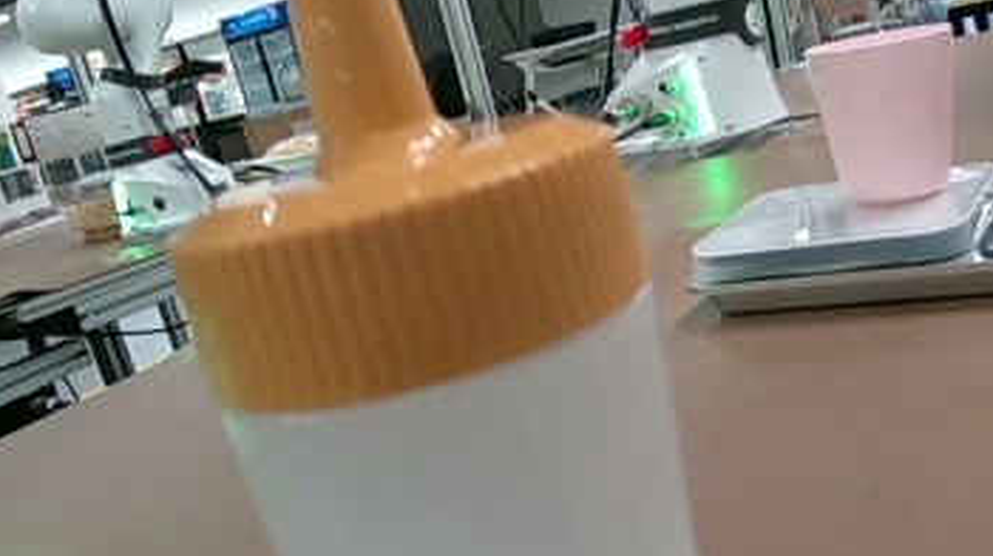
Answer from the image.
Using only one horizontal arrow key, which one, right or left, walks a crosshair from the orange cap at (441, 259) onto the pink cup?

right

Suppose the lens faces north horizontally: is the scale at (807, 248) more to the west or east of the image centre?

east

Suppose the image is rotated so its left edge becomes the top edge. Would the orange cap at (441, 259) be above or below the pink cup?

above

After the wrist spins the camera 180 degrees about its viewing axis, where does the scale at (807, 248) appear, right or left?

left

If a photographer sorted just the pink cup and the bottle at (426, 324) into near and far layers, would the pink cup go in the background or the foreground?

the background

Judging sizes from this photo as if everything were the same distance away, would you overestimate or underestimate the size of the pink cup relative to the orange cap at (441, 259)?

underestimate

